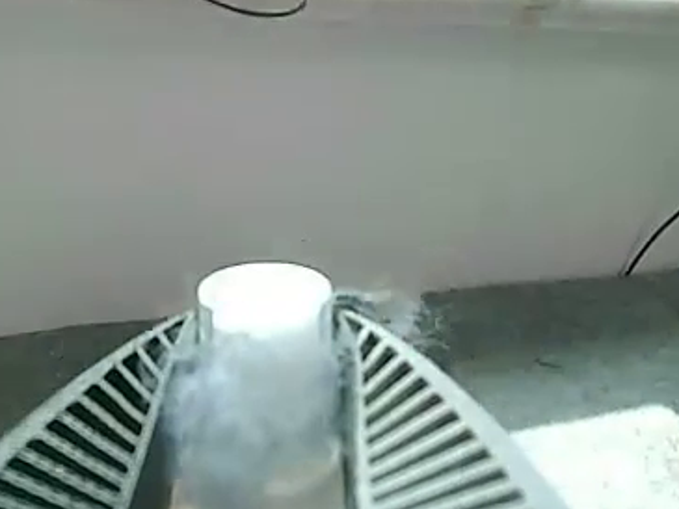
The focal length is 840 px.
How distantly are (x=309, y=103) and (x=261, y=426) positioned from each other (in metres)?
0.436

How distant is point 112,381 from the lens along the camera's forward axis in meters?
0.117

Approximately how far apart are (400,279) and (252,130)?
200mm

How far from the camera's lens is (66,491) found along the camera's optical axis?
0.096 meters

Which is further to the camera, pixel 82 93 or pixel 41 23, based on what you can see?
pixel 82 93

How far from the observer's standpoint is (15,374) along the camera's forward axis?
508mm

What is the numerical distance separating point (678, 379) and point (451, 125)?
0.257 meters

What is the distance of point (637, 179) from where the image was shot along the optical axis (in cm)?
72.1

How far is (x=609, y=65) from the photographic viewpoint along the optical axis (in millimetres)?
632

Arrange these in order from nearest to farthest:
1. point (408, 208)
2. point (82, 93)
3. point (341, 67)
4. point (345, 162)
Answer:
1. point (82, 93)
2. point (341, 67)
3. point (345, 162)
4. point (408, 208)

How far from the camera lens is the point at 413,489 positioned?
9.7 cm

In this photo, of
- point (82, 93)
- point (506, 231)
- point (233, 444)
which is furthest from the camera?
point (506, 231)

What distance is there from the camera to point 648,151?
0.707 meters

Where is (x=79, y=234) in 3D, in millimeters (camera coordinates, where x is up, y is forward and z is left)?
(12, 515, 164)

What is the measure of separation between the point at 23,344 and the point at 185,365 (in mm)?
452

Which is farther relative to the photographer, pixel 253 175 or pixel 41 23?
pixel 253 175

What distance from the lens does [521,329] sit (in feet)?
2.211

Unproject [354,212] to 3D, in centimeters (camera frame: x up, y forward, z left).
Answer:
(3.0, 60.8, -1.1)

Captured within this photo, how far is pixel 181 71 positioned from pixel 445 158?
0.715ft

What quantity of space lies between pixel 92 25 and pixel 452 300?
370 millimetres

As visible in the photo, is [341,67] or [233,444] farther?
[341,67]

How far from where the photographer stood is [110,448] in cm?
10.4

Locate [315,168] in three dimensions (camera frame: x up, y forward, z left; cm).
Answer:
(5.9, 56.9, 1.6)
